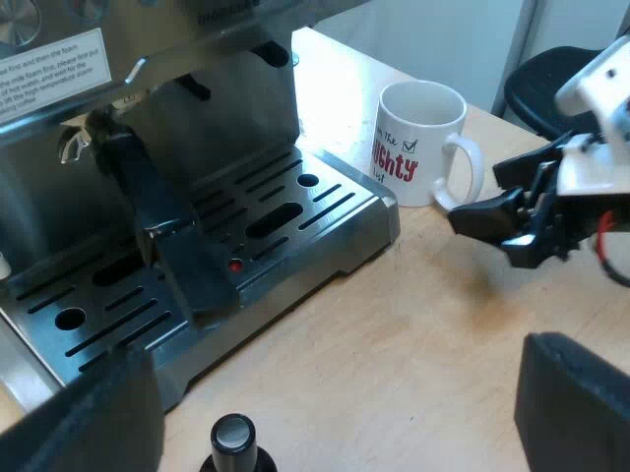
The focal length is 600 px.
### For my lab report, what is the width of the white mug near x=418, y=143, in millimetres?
I'd say 96 mm.

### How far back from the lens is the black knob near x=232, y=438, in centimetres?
Its depth is about 32.6 cm.

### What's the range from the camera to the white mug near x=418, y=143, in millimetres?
Looks like 528 mm.

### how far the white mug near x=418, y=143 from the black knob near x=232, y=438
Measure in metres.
Somewhere around 0.312 m.

